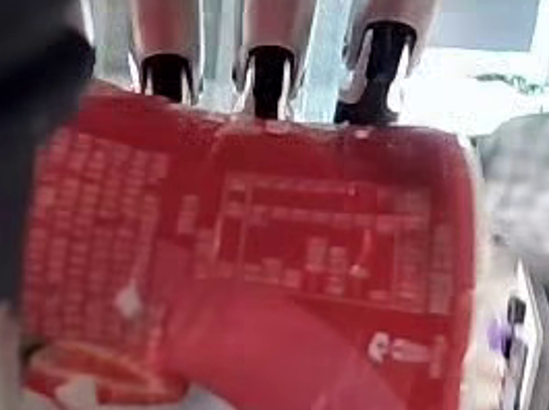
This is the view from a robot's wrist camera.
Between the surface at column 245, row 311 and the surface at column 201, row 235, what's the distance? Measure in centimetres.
1.3
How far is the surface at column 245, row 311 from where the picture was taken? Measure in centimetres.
9.0
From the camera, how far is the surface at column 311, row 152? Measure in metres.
0.099
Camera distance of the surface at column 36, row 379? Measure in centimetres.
8.7
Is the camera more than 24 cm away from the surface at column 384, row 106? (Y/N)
N
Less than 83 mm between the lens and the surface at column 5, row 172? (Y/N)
Y
